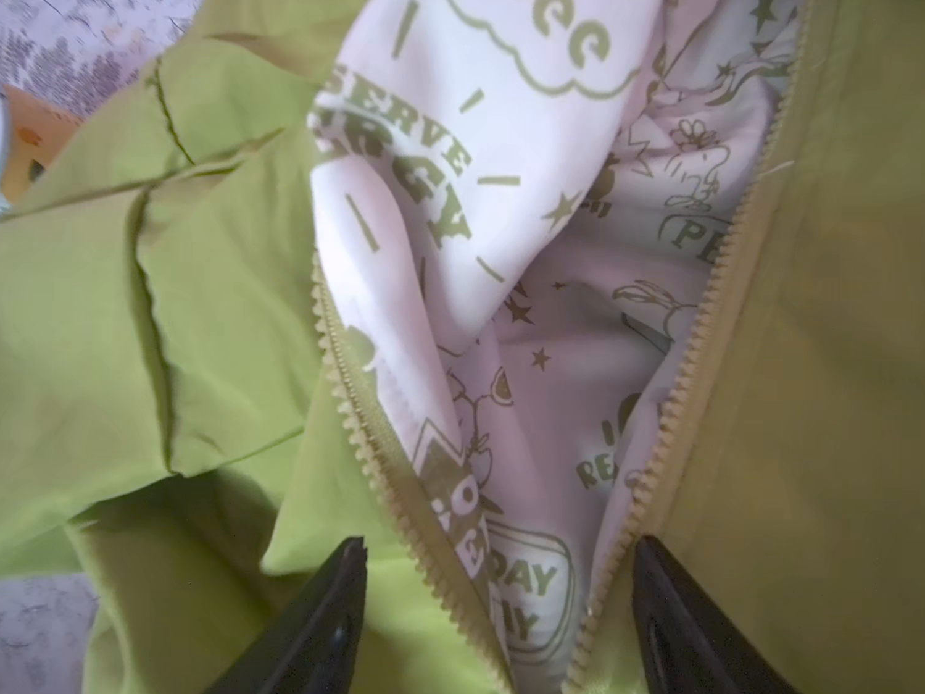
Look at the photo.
Input: How far from the tips of my gripper is the zipper teeth at (730, 247)? Answer in a sentence.
Output: I'd put it at 3.9 in.
Input: how far sideways is the small printed can from the tool tip
Tell me briefly.
Output: 9.0 in left, more or less.
Input: Robot, how far forward along the approach axis is the small printed can from your fingertips? Tell me briefly.
Output: 6.1 in along the approach axis.
